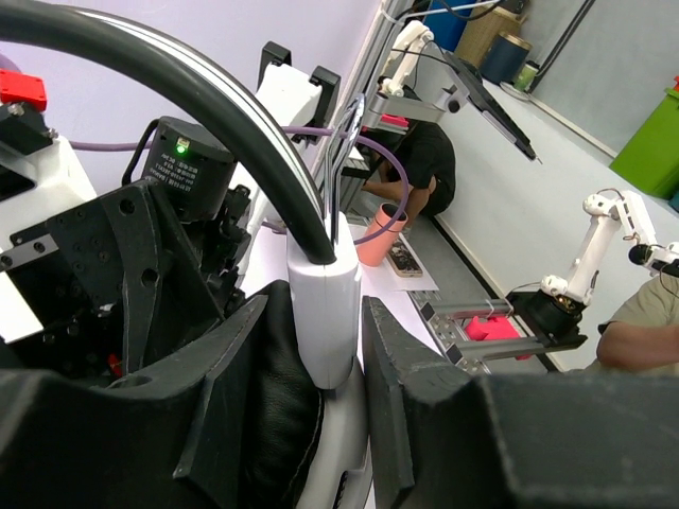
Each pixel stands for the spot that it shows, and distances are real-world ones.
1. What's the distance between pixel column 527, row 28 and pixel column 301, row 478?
3.2 metres
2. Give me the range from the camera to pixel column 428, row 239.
2.8 metres
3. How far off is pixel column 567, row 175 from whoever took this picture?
2.2 metres
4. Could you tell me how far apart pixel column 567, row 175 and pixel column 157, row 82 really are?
2.5 metres
